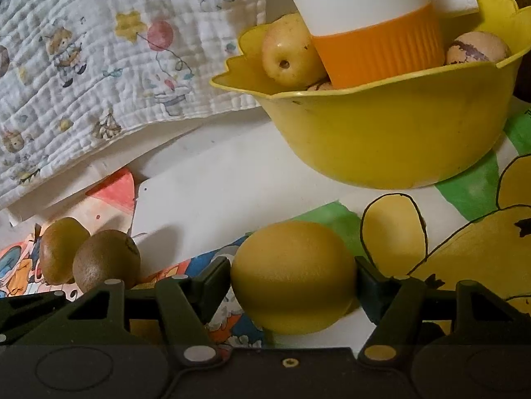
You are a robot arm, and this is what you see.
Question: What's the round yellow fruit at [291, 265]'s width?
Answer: 5.1 centimeters

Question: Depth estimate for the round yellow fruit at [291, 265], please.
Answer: 11.3 centimeters

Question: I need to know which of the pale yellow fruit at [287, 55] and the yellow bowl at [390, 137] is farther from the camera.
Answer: the pale yellow fruit

